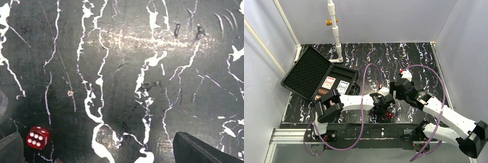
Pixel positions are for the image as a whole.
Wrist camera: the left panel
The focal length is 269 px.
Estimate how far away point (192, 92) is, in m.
0.263
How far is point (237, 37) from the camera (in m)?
0.254
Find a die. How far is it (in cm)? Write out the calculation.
Position in the image: (38, 137)
Edge pixels: (32, 148), (43, 127)
Apparent size = √((43 − 32)² + (148 − 127)²) = 24 px
Real size ≈ 2.3 cm
Distance from the camera = focal length × real size / apparent size = 269 × 2.3 / 24 = 25.8 cm
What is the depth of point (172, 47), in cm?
26.1
